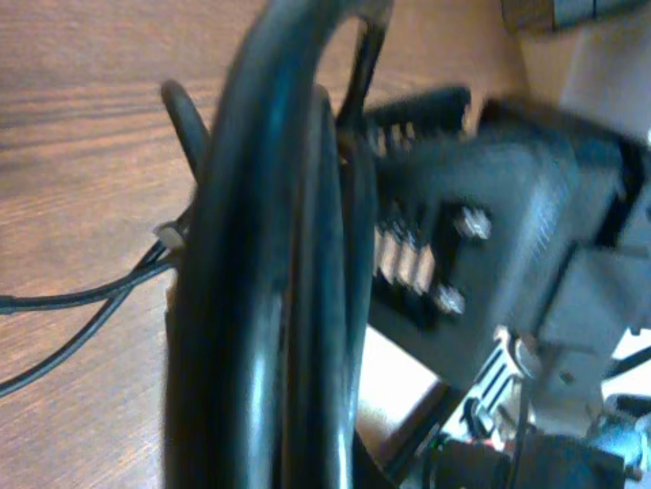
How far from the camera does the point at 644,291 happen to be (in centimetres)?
10.4

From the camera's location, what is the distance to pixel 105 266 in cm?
23.9

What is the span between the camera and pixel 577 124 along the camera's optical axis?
109mm

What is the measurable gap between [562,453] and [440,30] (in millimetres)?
469

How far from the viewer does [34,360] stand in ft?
0.690

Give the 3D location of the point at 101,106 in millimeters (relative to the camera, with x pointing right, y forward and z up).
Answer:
(-129, 244, 79)

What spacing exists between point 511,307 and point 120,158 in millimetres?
227

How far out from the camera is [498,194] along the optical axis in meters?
0.098

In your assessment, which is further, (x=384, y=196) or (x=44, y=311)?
(x=44, y=311)

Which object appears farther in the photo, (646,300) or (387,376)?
(387,376)

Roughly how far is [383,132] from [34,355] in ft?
0.650

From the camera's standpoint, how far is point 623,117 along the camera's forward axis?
0.126 m

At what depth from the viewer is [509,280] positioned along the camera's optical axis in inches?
4.08

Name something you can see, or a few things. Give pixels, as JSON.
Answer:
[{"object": "cables", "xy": [270, 272]}]

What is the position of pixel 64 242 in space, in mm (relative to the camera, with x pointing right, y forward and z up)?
(-138, 224, 1)

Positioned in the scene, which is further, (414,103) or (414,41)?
(414,41)

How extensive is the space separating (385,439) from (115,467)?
0.247m

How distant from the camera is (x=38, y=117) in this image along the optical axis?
0.220 m
